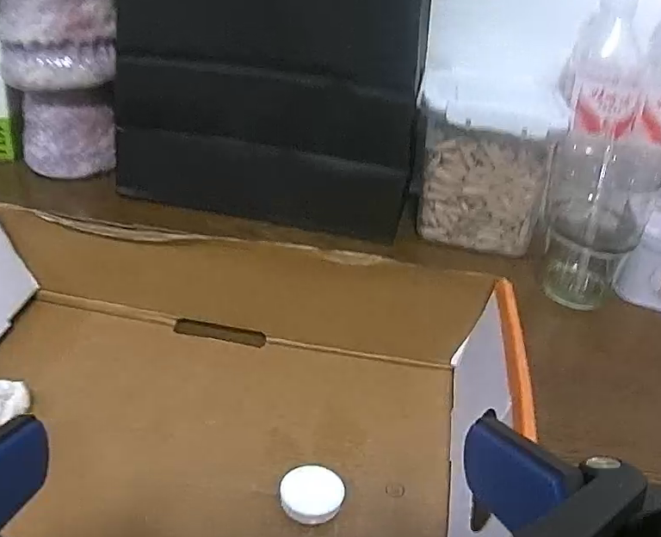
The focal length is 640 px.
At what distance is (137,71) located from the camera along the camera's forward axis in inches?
19.70

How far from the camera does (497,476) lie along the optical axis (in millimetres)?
119

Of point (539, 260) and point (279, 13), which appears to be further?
point (539, 260)

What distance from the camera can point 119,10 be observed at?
1.567 feet

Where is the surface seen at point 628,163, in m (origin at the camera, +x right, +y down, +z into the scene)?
(0.243, -0.084, 0.475)

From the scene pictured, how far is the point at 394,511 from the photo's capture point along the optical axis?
11.70 inches

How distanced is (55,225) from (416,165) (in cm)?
28.4

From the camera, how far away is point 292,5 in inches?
17.72

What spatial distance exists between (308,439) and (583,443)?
0.526 ft

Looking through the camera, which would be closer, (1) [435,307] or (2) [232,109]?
(1) [435,307]

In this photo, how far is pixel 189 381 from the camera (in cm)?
36.1

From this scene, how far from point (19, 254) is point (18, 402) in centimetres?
12.4

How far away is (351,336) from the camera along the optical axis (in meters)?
0.385

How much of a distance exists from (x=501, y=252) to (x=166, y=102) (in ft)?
0.994

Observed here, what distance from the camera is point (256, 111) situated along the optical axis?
19.55 inches

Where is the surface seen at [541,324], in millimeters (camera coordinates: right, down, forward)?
(152, 40, 441)

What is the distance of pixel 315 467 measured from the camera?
303 mm

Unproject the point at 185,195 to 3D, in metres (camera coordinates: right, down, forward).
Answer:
(-0.125, -0.063, 0.543)

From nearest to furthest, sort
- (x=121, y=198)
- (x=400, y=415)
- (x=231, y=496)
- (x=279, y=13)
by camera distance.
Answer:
(x=231, y=496), (x=400, y=415), (x=279, y=13), (x=121, y=198)

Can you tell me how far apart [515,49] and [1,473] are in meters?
0.539

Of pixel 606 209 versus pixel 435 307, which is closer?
pixel 435 307

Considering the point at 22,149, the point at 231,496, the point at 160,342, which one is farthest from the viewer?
the point at 22,149

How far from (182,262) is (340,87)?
0.622 feet
